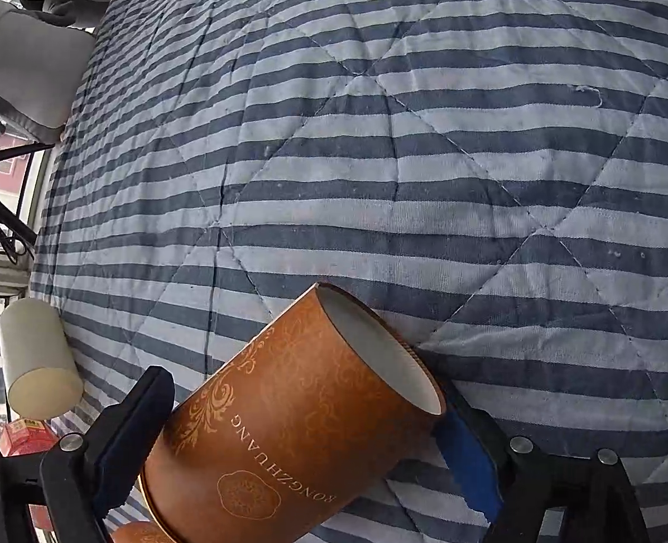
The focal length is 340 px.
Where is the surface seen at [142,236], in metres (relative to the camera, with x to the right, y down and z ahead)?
(-0.121, -0.022, 0.194)

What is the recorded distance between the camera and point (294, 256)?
0.466 ft

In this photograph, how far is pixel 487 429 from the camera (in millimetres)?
80

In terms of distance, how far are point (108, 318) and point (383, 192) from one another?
0.205 metres

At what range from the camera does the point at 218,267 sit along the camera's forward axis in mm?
160

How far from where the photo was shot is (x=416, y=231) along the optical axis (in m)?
0.121

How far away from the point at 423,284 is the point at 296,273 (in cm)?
5.2

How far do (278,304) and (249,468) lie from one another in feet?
0.255

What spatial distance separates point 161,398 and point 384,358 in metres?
0.068

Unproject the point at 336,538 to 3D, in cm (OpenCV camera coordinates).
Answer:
(0.5, 11.6, 11.7)

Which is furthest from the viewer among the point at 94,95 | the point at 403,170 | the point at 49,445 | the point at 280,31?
the point at 94,95

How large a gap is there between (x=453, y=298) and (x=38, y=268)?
1.331 feet

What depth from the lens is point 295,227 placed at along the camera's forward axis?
0.469 ft

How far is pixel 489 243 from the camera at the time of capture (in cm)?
11.0

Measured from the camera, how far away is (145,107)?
8.47 inches

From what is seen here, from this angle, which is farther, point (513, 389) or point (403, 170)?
point (403, 170)

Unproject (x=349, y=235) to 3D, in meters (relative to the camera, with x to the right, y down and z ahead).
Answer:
(0.006, -0.014, 0.132)

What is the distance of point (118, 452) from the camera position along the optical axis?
62 mm

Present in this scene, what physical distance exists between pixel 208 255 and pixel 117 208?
112mm

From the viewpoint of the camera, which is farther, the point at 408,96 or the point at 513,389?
the point at 408,96

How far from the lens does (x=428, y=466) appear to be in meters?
0.108

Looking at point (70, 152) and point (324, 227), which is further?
point (70, 152)

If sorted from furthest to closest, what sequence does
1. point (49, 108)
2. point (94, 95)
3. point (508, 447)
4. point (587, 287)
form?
point (49, 108) > point (94, 95) > point (587, 287) > point (508, 447)
